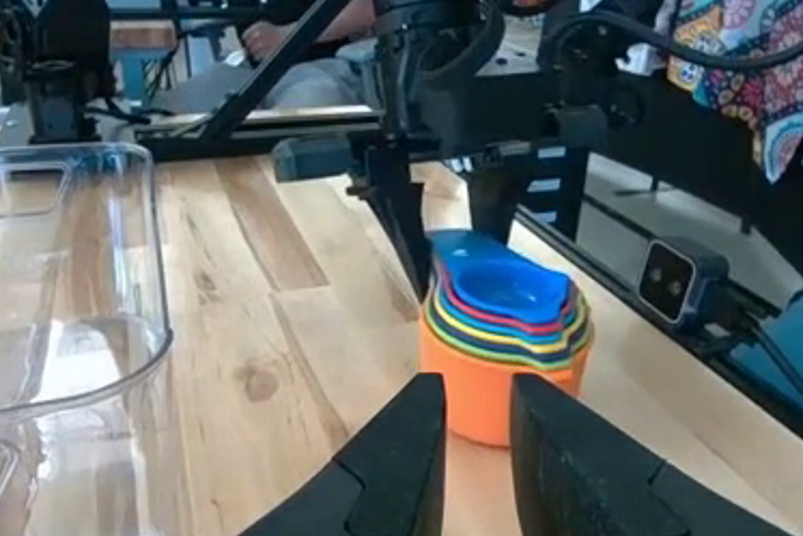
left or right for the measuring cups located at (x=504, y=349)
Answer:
right
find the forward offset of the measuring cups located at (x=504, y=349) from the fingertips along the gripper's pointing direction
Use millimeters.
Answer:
187
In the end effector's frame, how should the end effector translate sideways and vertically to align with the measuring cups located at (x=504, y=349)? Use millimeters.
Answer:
right 26, down 78
